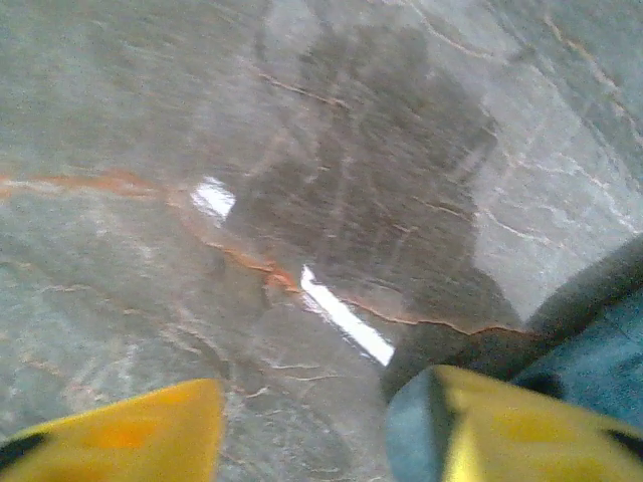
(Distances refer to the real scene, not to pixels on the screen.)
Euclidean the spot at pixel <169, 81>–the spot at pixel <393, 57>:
0.053 metres
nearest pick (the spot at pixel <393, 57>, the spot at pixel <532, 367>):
The spot at pixel <393, 57>
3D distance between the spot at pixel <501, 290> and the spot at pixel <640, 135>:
0.047 metres
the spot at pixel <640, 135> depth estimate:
0.088 metres
